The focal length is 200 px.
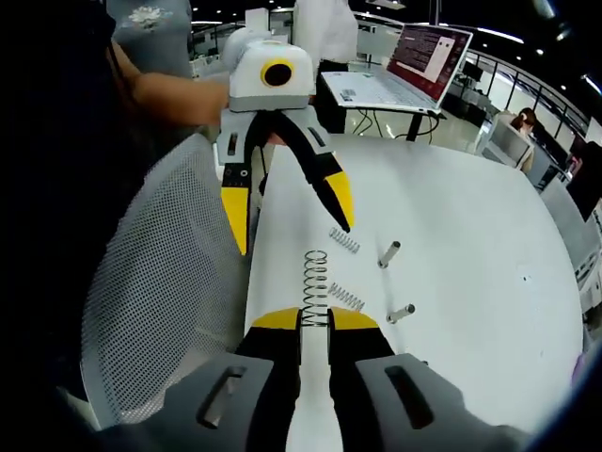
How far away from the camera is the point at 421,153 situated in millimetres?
502

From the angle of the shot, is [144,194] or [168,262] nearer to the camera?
[144,194]

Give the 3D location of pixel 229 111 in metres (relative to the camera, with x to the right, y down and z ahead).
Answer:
(-0.072, -0.100, 0.152)

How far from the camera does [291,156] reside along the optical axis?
1.498ft

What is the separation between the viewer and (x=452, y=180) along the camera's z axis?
43.3cm

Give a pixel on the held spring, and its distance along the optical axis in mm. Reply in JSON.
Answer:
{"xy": [315, 281], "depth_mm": 271}

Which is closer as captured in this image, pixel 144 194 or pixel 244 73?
pixel 244 73

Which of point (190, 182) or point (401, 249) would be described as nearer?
point (190, 182)

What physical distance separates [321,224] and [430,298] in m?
0.218

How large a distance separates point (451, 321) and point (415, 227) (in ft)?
0.602

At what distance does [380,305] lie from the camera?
24.8cm

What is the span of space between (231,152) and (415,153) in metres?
0.535

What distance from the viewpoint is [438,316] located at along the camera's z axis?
0.750 feet

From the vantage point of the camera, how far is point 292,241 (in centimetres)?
31.2

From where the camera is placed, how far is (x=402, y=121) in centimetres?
249.8

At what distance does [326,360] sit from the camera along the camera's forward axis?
204 millimetres

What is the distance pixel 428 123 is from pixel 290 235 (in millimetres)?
3660

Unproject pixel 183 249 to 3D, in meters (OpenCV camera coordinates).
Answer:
(-0.155, 0.034, 0.210)
